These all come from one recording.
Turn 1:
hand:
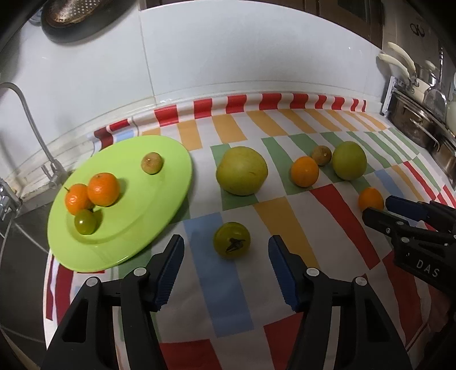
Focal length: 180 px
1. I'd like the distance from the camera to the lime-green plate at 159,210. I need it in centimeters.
15.5
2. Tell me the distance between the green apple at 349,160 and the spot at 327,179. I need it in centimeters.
3.8
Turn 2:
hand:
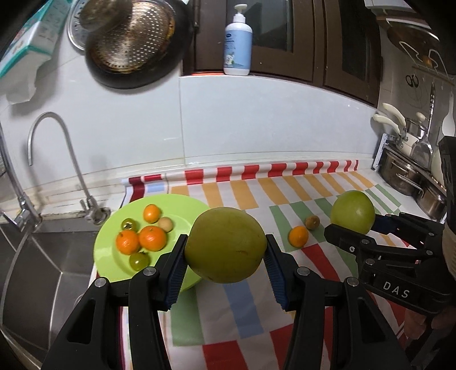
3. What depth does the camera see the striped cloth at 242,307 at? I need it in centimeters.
18.5
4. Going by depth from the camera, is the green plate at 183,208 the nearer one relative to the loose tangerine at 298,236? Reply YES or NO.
NO
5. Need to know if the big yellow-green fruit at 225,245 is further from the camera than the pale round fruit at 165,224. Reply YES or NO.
NO
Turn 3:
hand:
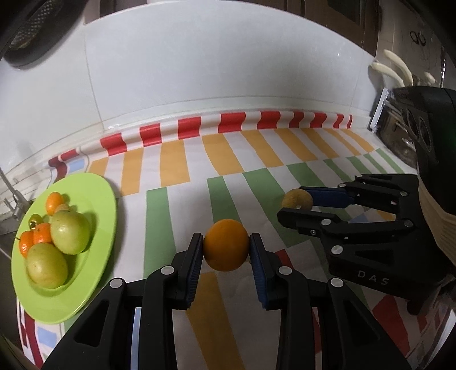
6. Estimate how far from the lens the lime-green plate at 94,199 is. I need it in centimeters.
17.4
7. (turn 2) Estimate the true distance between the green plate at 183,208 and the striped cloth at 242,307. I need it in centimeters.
20.6
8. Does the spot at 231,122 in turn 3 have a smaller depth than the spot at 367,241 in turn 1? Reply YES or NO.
NO
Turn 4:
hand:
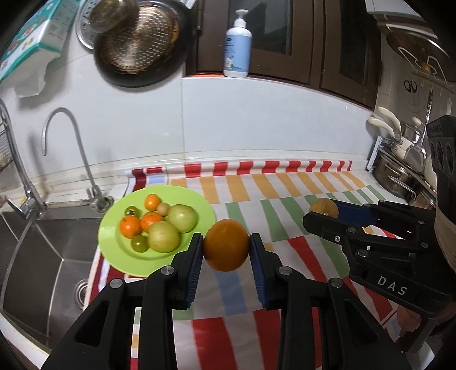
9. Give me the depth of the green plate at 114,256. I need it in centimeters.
22.1
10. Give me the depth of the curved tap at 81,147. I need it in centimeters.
25.5
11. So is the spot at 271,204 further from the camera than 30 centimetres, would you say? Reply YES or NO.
YES
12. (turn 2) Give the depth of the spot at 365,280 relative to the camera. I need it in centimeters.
7.6
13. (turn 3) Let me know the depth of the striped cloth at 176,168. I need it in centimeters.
23.4
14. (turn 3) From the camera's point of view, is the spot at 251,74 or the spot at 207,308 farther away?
spot at 251,74
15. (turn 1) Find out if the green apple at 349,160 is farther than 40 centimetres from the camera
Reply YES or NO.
NO
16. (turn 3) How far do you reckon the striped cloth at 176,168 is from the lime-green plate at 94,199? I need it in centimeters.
12.1
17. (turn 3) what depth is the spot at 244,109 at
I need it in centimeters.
28.5
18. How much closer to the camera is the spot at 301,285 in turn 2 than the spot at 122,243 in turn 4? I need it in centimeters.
18.8
